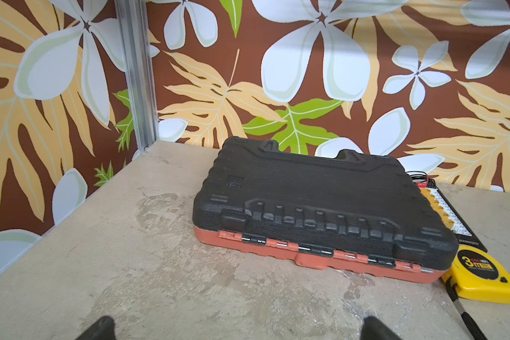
- With x growing to the right, is centre_x minus the tape measure's x greater than zero?
- No
- Before grasping, the arm should get the tape measure into the image centre. Should the camera yaw left or right?
- Right
